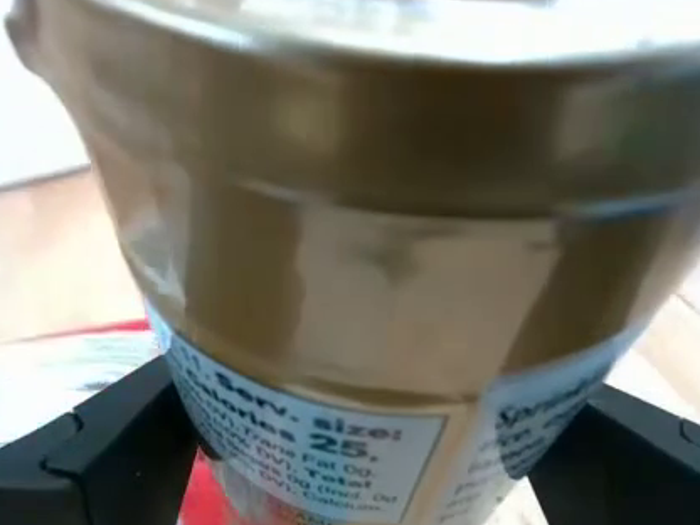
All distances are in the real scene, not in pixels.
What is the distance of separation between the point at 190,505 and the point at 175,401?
0.259ft

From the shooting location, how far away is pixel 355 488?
69 mm

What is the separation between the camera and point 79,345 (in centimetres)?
16.7

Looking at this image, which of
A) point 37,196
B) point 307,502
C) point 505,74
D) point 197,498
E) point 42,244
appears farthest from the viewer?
point 37,196

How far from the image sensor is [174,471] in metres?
0.084

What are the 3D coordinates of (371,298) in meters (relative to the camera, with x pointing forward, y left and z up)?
(0.049, -0.002, -0.003)

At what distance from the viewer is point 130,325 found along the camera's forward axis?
18.3 cm

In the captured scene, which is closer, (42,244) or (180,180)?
(180,180)

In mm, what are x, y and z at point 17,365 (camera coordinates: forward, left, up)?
(154, 99, -31)

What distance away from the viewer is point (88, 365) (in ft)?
0.523

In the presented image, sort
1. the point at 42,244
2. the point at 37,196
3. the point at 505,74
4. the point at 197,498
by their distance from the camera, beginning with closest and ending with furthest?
the point at 505,74
the point at 197,498
the point at 42,244
the point at 37,196

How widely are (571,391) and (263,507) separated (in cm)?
4.8

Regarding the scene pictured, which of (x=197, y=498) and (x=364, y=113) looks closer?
(x=364, y=113)

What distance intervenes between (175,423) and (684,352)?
212mm

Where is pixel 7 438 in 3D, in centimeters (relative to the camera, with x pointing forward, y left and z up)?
(13.4, 8.9, -4.6)

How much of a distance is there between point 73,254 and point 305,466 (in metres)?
0.212

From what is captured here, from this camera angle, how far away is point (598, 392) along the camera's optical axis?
3.36 inches

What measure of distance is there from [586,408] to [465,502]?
0.87 inches

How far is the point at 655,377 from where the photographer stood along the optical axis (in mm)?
215

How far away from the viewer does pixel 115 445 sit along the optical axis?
0.063m

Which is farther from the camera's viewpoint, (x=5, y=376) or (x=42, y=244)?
(x=42, y=244)

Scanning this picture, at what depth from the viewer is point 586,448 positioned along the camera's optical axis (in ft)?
0.265

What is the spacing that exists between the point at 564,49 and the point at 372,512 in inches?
2.38
